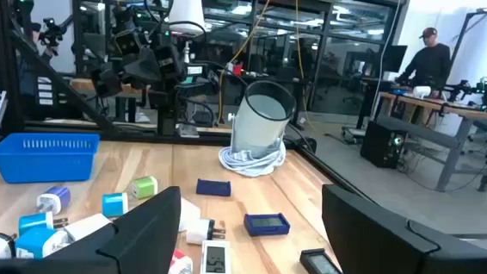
Q: Does the small blue block at [210, 188] appear on the left or right relative to the tool tip?
A: Left.
Q: Still short of the small blue block at [210, 188] after the jaws advance 600 millimeters straight ahead?
A: No.
